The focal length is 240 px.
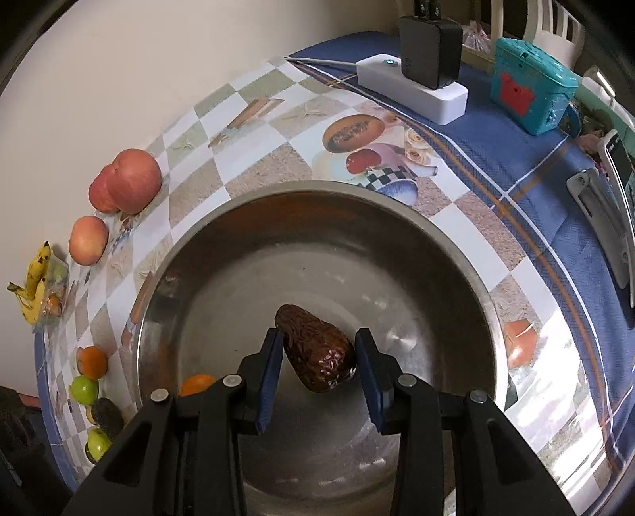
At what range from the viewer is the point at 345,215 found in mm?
137

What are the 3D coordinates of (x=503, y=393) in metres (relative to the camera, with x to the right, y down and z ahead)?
(0.086, 0.056, 0.077)

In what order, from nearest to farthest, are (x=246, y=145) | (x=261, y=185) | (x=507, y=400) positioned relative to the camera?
(x=507, y=400), (x=261, y=185), (x=246, y=145)

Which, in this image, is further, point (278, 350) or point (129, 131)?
point (129, 131)

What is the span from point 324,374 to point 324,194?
96 mm

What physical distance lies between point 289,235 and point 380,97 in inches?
7.03

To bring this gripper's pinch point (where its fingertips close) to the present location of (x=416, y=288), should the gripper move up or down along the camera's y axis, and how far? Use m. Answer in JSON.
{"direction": "up", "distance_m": 0.028}

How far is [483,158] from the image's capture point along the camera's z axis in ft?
0.454

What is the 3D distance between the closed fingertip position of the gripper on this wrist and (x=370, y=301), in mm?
37

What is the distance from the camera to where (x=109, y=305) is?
0.204 metres

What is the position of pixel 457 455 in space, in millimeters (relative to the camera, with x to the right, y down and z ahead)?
(47, 61, 54)

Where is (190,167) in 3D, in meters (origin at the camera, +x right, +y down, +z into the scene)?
(-0.141, -0.118, 0.230)

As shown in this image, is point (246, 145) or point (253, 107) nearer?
point (246, 145)

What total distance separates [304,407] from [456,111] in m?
0.262

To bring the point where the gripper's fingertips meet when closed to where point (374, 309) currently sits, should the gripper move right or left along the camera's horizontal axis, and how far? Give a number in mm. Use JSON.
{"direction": "right", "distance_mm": 33}

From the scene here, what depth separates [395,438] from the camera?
0.111 m

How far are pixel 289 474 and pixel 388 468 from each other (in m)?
0.063

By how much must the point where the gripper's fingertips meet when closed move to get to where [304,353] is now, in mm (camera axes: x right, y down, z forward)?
(-7, 2, -18)

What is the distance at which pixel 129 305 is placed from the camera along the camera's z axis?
0.192 metres

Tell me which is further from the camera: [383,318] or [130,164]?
[130,164]

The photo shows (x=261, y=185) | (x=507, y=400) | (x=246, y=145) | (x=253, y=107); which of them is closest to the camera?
(x=507, y=400)

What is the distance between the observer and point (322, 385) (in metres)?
0.105

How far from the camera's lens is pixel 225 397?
6.9cm

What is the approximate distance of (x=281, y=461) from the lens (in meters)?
0.122

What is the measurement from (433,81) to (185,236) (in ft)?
0.758

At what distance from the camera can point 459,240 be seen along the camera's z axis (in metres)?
0.134

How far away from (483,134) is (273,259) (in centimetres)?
20.6
